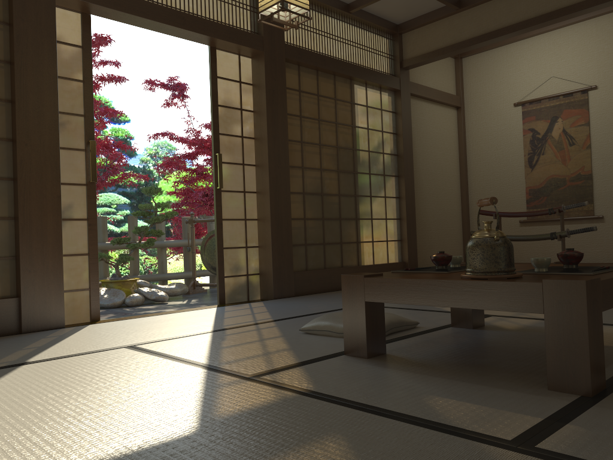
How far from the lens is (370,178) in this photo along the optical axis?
586 centimetres

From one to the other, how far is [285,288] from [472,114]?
3.90m

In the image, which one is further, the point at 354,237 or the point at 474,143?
the point at 474,143

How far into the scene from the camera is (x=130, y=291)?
591cm

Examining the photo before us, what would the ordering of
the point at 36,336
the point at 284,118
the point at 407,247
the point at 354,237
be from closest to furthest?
the point at 36,336
the point at 284,118
the point at 354,237
the point at 407,247

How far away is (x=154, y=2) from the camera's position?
4138 mm

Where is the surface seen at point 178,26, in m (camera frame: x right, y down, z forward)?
(-1.01, -1.61, 4.18)

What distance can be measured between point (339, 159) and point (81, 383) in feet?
13.0

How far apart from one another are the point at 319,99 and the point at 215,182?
152 cm

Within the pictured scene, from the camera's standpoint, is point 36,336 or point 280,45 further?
point 280,45

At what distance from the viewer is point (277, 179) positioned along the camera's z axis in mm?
4811

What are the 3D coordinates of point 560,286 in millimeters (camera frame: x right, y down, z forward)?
(788, 174, 1650)

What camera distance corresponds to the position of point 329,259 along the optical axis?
5.37 meters

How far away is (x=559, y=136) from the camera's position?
626 centimetres

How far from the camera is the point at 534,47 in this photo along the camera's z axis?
648 centimetres

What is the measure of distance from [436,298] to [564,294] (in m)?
0.46

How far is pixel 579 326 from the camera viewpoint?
1.61 meters

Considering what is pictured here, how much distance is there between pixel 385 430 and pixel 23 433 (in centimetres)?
99

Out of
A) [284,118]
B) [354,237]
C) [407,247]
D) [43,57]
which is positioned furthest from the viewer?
[407,247]

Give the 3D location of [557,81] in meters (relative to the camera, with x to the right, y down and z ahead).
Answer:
(2.98, -1.76, 6.29)

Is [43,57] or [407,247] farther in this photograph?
[407,247]

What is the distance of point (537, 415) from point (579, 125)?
5555mm

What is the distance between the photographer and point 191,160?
937 cm
